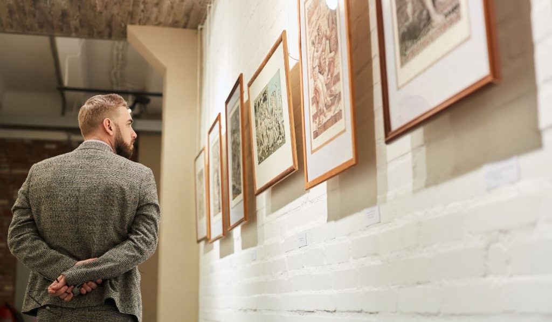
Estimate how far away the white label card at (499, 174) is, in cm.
132.6
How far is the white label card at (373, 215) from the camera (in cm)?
193.8
